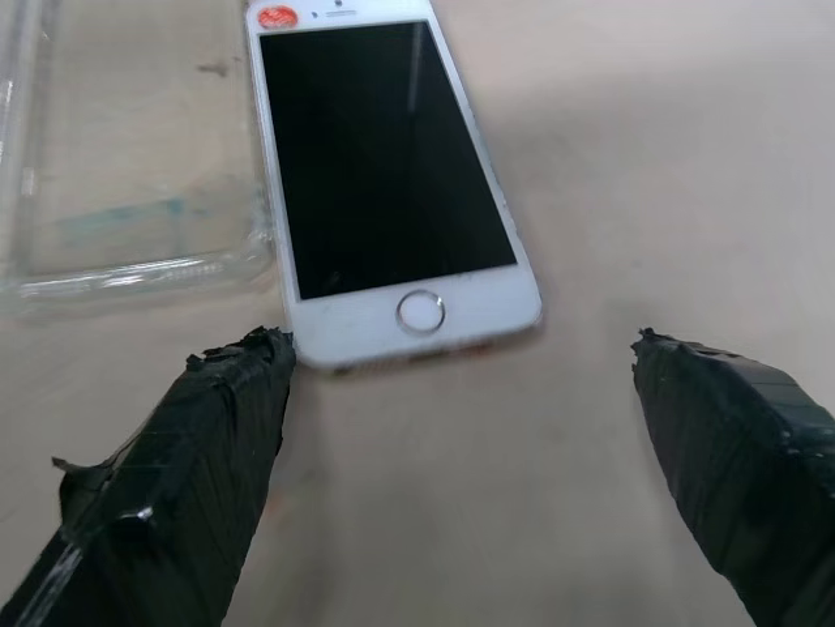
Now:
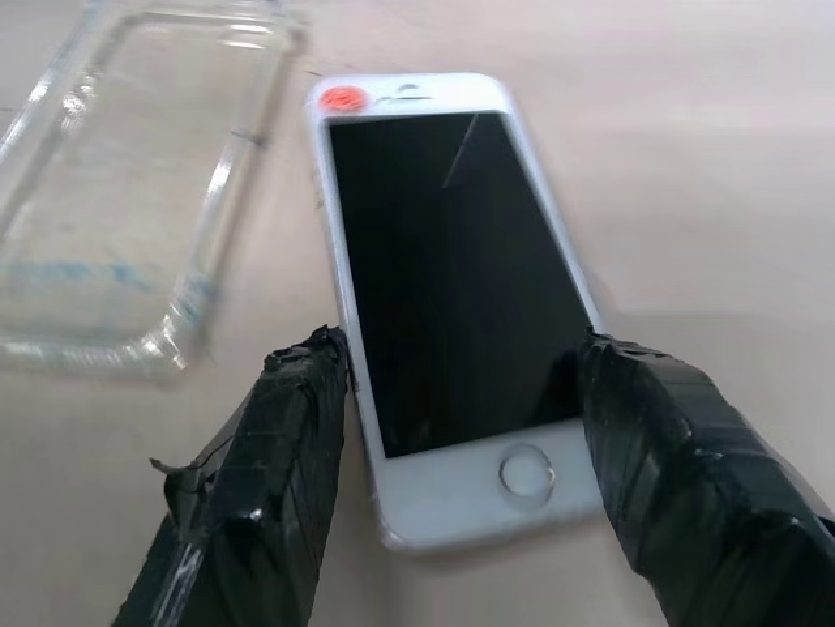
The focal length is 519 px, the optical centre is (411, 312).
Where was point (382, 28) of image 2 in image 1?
out of view
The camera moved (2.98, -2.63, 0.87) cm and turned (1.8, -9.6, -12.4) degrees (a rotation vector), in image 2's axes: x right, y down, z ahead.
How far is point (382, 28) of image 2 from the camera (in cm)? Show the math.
Match in image 1: out of view, so can't triangulate
Estimated depth ~ 16.2 cm
